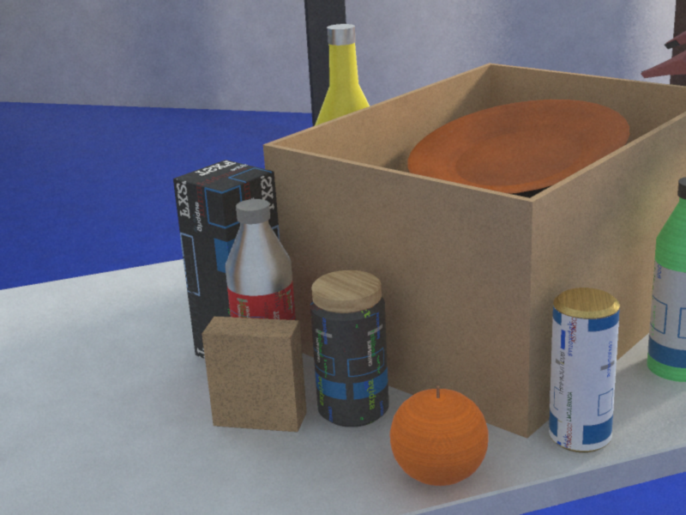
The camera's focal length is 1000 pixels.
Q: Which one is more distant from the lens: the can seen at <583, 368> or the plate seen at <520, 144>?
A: the plate
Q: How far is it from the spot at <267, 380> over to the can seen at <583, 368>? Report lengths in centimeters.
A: 27.4 centimeters
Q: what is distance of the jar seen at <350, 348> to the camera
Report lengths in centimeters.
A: 87.0 centimeters
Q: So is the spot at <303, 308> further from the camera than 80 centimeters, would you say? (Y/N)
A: Y
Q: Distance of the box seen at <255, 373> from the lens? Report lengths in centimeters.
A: 89.0 centimeters
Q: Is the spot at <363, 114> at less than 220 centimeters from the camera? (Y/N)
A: Y
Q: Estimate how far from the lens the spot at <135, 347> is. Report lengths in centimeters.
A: 107.5 centimeters
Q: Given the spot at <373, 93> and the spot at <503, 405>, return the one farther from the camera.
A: the spot at <373, 93>
